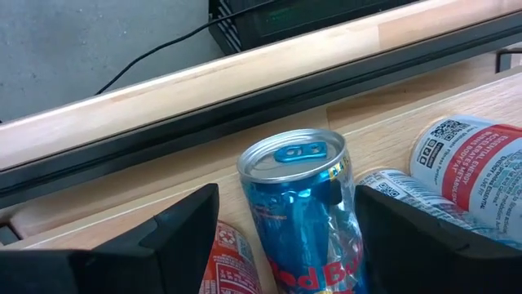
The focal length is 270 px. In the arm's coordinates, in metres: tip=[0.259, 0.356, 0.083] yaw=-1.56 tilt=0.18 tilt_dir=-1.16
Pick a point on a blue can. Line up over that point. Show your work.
Blue can: pixel (303, 214)
Spot straight below the gripper: (287, 195)
Offset right in the picture: about 0.005 m
Offset up in the picture: about -0.006 m
Picture right, in the arm's axes = (cos(yaw), sin(yaw)) = (cos(-1.56), sin(-1.56)) = (0.011, -1.000)
Picture up, in the arm's axes = (-sin(yaw), cos(yaw)) = (1.000, 0.011)
Move = offset right * picture right + offset up * picture up = 0.005 * (0.011, -1.000) + (-0.006) * (1.000, 0.011) = (-0.006, -0.005) m
Goal = tip + move = (0.259, 0.356) + (-0.006, -0.005) = (0.253, 0.351) m
Distance to move = sqrt((-0.006)^2 + (-0.005)^2) = 0.008 m
Lined up before moving (within 0.02 m)? 0.008 < 0.02, so yes
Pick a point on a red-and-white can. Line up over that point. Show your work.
Red-and-white can: pixel (468, 167)
Spot straight below the gripper: (287, 195)
Offset right in the picture: about 0.093 m
Offset up in the picture: about 0.004 m
Picture right, in the arm's axes = (cos(yaw), sin(yaw)) = (cos(-1.56), sin(-1.56)) = (0.011, -1.000)
Picture up, in the arm's axes = (-sin(yaw), cos(yaw)) = (1.000, 0.011)
Move = offset right * picture right + offset up * picture up = 0.093 * (0.011, -1.000) + 0.004 * (1.000, 0.011) = (0.005, -0.093) m
Goal = tip + move = (0.259, 0.356) + (0.005, -0.093) = (0.264, 0.263) m
Distance to move = sqrt(0.005^2 + (-0.093)^2) = 0.093 m
Lined up before moving (within 0.02 m)? 0.093 >= 0.02, so no
